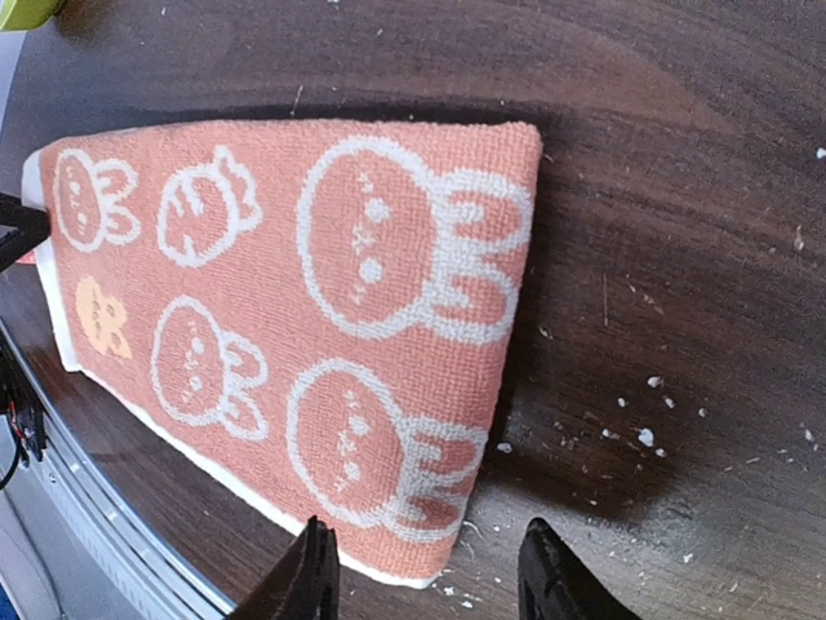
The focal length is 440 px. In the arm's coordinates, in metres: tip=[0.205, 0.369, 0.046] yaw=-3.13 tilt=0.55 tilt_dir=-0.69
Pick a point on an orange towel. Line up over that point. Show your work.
Orange towel: pixel (291, 293)
Spot straight below the gripper: (451, 512)
Offset right in the picture ≈ -0.042 m
Offset up in the picture ≈ 0.057 m
Picture right, in the arm's axes = (cos(yaw), sin(yaw)) = (cos(-3.13), sin(-3.13)) = (-1.000, -0.012)
Picture up, in the arm's axes = (-sin(yaw), cos(yaw)) = (0.012, -1.000)
Move = offset right × picture right + offset up × picture up = -0.042 × (-1.000, -0.012) + 0.057 × (0.012, -1.000) = (0.043, -0.056) m
New position = tip + move = (0.205, 0.369) + (0.043, -0.056) = (0.248, 0.313) m
Length of the move = √(0.043² + (-0.056)²) = 0.071 m
Lined up before the move (within 0.02 m)? 0.071 ≥ 0.02, so no
